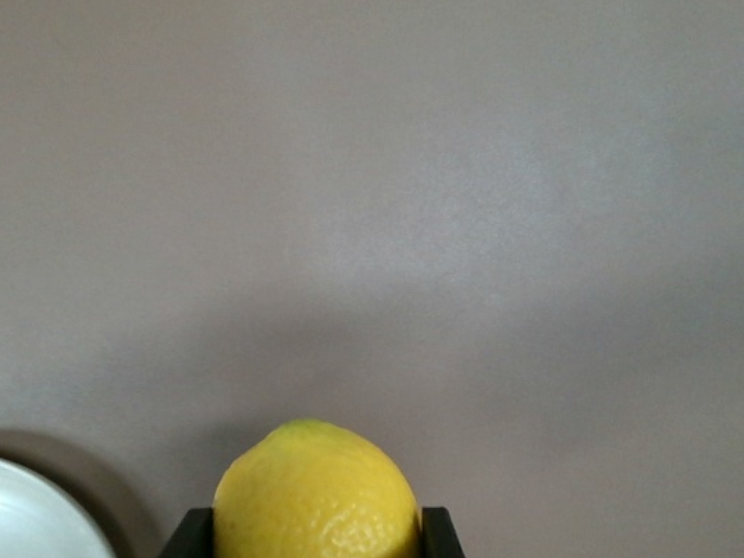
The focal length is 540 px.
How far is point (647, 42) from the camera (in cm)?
28.7
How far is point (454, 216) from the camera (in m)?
0.298
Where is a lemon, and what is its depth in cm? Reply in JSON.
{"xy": [317, 555], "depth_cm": 12.8}
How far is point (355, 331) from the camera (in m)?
0.305
